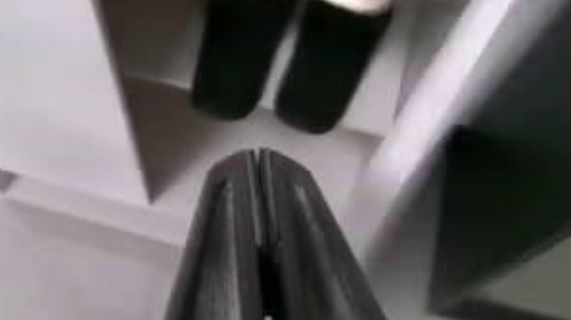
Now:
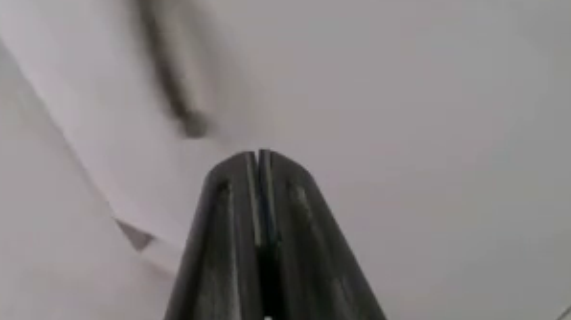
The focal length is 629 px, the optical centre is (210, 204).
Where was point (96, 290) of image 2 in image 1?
out of view
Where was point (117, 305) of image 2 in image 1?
out of view
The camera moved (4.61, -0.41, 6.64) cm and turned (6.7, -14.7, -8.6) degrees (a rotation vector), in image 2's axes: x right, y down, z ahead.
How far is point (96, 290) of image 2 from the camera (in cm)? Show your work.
In image 1: out of view, so can't triangulate
Depth ~ 105.5 cm
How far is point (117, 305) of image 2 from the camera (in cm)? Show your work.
In image 1: out of view, so can't triangulate
Depth ~ 103.2 cm
